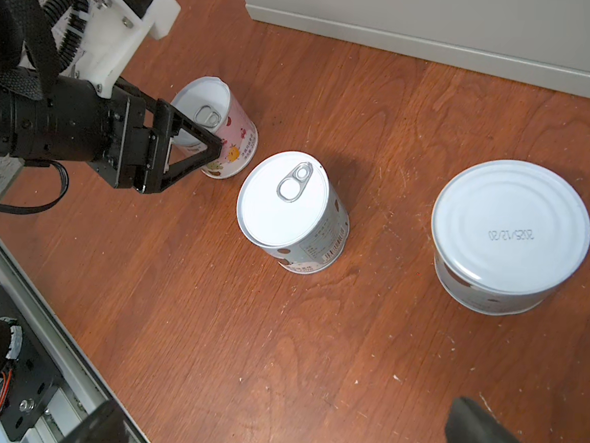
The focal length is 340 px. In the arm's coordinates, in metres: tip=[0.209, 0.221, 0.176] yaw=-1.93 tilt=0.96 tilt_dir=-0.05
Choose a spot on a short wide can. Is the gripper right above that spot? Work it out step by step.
Short wide can: pixel (509, 236)
Going straight down, the gripper lands at: (378, 400)
Offset right in the image ≈ 0.089 m
Offset up in the image ≈ 0.078 m
Image right, in the arm's axes = (cos(yaw), sin(yaw)) = (cos(-1.93), sin(-1.93)) = (-0.352, -0.936)
Image up, in the arm's axes = (-sin(yaw), cos(yaw)) = (0.936, -0.352)
Move = offset right × image right + offset up × image up = 0.089 × (-0.352, -0.936) + 0.078 × (0.936, -0.352) = (0.042, -0.111) m
Goal = tip + move = (0.209, 0.221) + (0.042, -0.111) = (0.251, 0.110) m
Distance to move = √(0.042² + (-0.111)²) = 0.119 m
Lined up (within 0.02 m)? 0.119 ≥ 0.02, so no
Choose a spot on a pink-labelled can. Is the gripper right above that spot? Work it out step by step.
Pink-labelled can: pixel (211, 103)
Going straight down, the gripper lands at: (378, 400)
Offset right in the image ≈ -0.116 m
Offset up in the image ≈ 0.235 m
Image right, in the arm's axes = (cos(yaw), sin(yaw)) = (cos(-1.93), sin(-1.93)) = (-0.352, -0.936)
Image up, in the arm's axes = (-sin(yaw), cos(yaw)) = (0.936, -0.352)
Move = offset right × image right + offset up × image up = -0.116 × (-0.352, -0.936) + 0.235 × (0.936, -0.352) = (0.261, 0.026) m
Goal = tip + move = (0.209, 0.221) + (0.261, 0.026) = (0.470, 0.247) m
Distance to move = √(0.261² + 0.026²) = 0.262 m
Lined up (within 0.02 m)? 0.262 ≥ 0.02, so no
